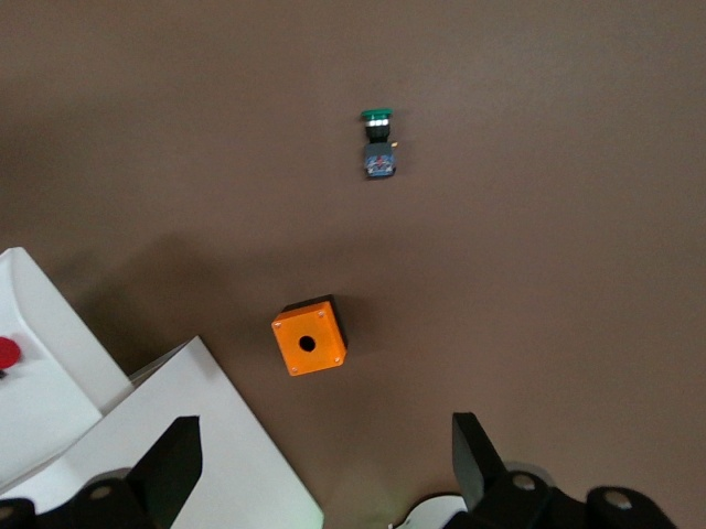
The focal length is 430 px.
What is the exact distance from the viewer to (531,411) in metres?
0.600

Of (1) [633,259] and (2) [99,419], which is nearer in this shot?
(2) [99,419]

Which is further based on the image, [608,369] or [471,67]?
[608,369]

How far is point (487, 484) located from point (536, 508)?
20mm

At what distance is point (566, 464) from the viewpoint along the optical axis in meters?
0.615

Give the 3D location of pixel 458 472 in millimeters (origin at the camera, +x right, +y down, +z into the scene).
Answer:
(34, 68, 140)

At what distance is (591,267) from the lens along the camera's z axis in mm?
538

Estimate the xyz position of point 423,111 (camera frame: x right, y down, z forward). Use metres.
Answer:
(0.081, -0.186, 0.513)

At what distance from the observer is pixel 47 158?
58.7cm

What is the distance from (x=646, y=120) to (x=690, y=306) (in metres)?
0.242

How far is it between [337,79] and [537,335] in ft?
1.376

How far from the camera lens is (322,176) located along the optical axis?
54.9 centimetres

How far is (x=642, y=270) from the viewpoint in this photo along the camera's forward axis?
0.531 m

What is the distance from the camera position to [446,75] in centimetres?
50.0

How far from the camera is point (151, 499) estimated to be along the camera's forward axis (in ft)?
0.374

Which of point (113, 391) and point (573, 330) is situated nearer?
point (113, 391)

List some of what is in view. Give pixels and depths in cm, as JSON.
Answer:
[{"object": "cabinet", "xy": [220, 440], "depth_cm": 56.2}]

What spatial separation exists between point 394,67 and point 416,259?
23.7cm
